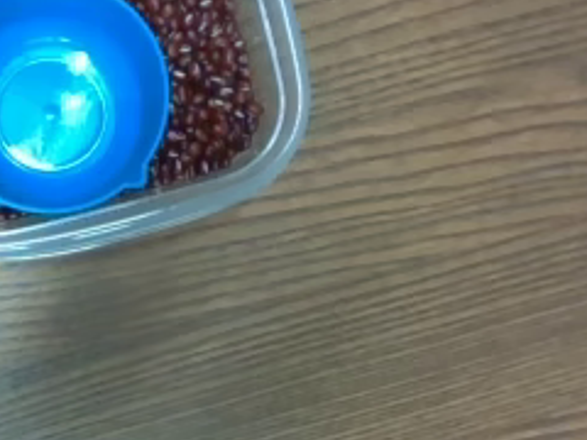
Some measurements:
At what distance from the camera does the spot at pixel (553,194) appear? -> approx. 42.4 cm
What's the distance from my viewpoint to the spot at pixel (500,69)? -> approx. 41.6 cm
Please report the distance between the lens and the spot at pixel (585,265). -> approx. 43.0 cm
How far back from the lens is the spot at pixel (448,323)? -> approx. 40.9 cm
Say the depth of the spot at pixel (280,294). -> approx. 38.5 cm
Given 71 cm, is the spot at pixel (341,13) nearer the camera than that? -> yes
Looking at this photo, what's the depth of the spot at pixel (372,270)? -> approx. 39.8 cm
